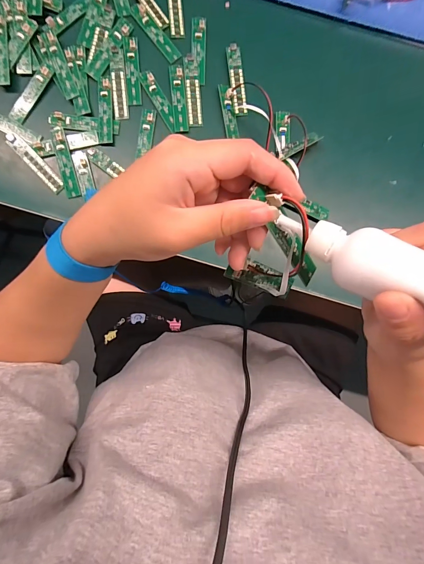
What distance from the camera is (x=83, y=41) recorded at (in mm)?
374

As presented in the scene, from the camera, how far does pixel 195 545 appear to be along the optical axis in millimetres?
176

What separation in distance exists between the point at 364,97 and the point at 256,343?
0.360m

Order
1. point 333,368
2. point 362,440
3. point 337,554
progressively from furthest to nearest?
point 333,368, point 362,440, point 337,554

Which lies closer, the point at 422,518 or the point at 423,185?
the point at 422,518

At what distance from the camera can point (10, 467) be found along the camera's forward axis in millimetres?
185

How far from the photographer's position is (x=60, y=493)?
199 millimetres

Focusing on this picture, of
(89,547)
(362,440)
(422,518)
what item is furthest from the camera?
(362,440)

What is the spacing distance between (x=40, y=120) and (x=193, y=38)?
0.708ft

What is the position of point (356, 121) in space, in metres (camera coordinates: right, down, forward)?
(0.192, -0.215, 0.405)

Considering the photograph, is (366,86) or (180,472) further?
(366,86)

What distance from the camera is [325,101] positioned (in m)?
0.411

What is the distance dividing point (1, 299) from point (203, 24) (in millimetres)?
393

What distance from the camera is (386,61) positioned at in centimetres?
38.3

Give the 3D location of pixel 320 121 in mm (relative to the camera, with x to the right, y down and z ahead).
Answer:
(148, -219, 414)

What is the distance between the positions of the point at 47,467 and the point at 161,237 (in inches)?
6.99

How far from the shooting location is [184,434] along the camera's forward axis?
22.8 cm

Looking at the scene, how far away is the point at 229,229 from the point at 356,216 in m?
0.292

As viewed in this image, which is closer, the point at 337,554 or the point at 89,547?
the point at 89,547

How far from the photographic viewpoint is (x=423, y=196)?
401 mm

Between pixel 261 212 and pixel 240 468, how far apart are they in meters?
0.186

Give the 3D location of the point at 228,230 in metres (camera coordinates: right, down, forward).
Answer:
(0.009, -0.028, 0.164)

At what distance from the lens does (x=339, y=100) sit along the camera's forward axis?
40.8cm
